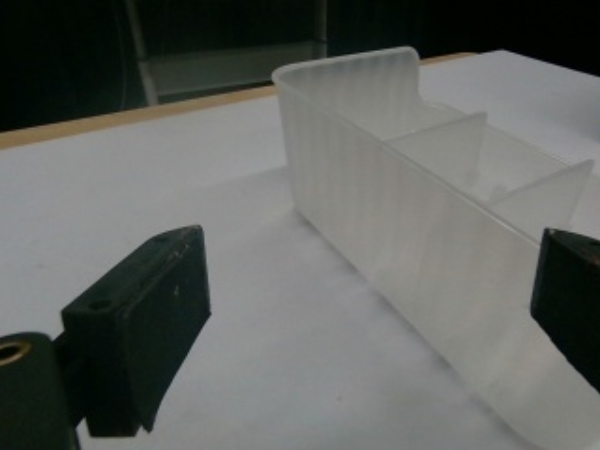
Prompt: What is the distance between the camera and the surface at [484, 194]? Give it in m. Answer in a sentence.
Response: I'd estimate 0.277 m.

Prompt: does the surface at [293, 375] exceed 0.4 m in distance from the camera
Answer yes or no.
Response: No

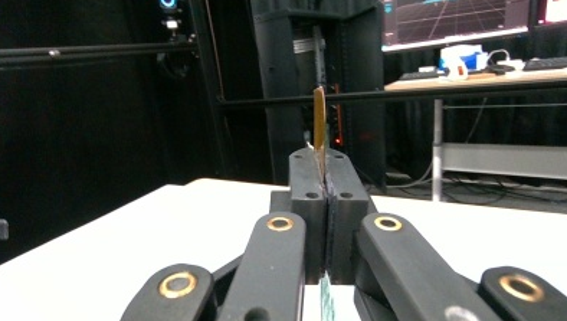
Prompt: What is the distance between the camera and the surface at [265, 153]? Give it in m. Answer in a sentence.
Response: I'd estimate 1.713 m.

Prompt: does the surface at [241, 26] exceed 0.92 m in distance from the camera
Answer yes or no.
Response: Yes

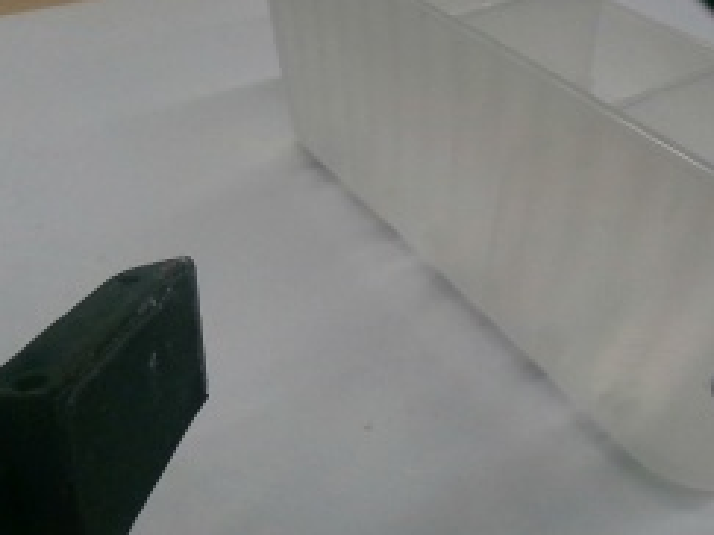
Prompt: What is the distance between the camera and the surface at [151, 462]? Give it in m. Answer in a sentence.
Response: I'd estimate 0.082 m.

Prompt: does the surface at [262, 330] exceed 0.4 m in distance from the camera
Answer yes or no.
Response: No

